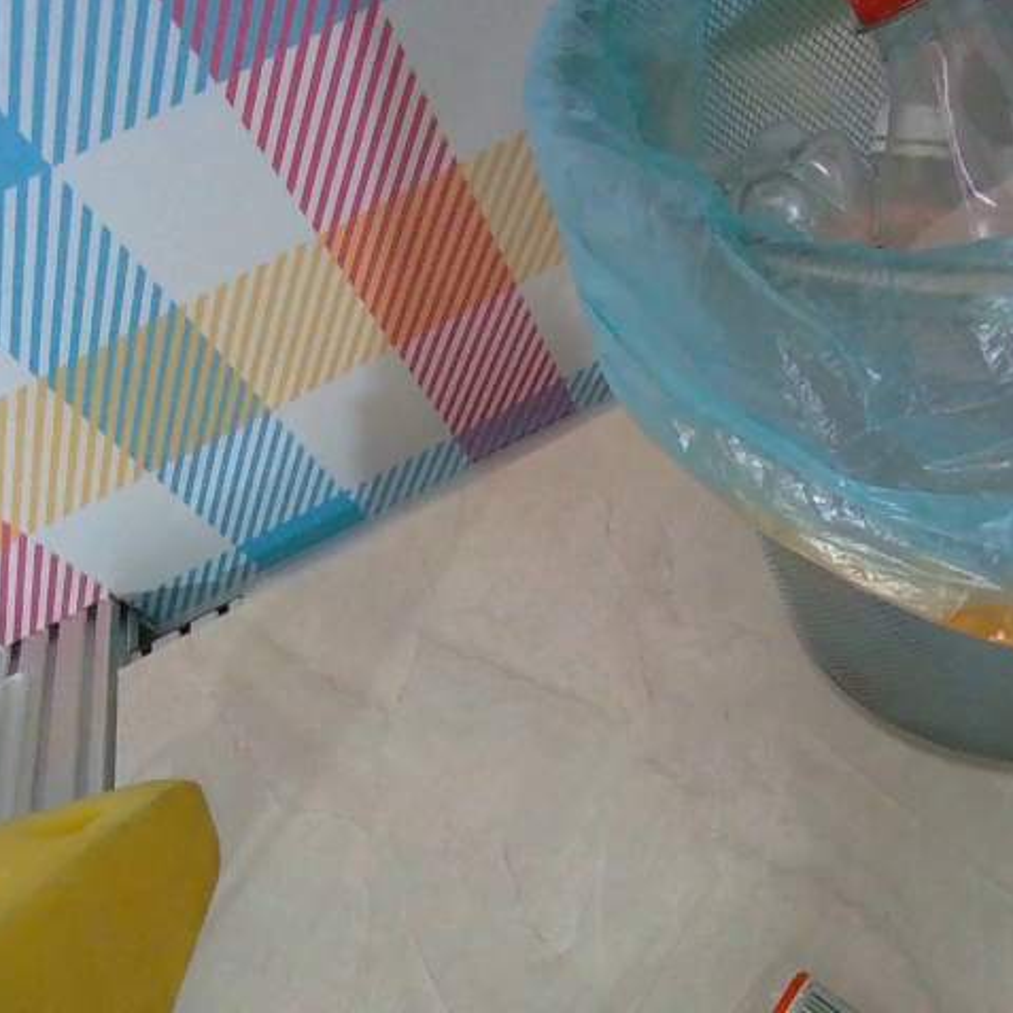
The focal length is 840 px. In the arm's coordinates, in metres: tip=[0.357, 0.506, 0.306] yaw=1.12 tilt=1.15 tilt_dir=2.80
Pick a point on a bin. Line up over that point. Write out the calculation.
Bin: pixel (1009, 684)
Spot straight below the gripper: below the picture
Offset right in the picture ≈ 0.084 m
Offset up in the picture ≈ 0.097 m
Picture right, in the arm's axes = (cos(yaw), sin(yaw)) = (cos(1.12), sin(1.12)) = (0.436, 0.900)
Picture up, in the arm's axes = (-sin(yaw), cos(yaw)) = (-0.900, 0.436)
Move = offset right · picture right + offset up · picture up = 0.084 · (0.436, 0.900) + 0.097 · (-0.900, 0.436) = (-0.051, 0.118) m
Goal = tip + move = (0.357, 0.506) + (-0.051, 0.118) = (0.306, 0.624) m
Length of the move = √((-0.051)² + 0.118²) = 0.129 m
Lined up before the move (within 0.02 m)? 0.129 ≥ 0.02, so no
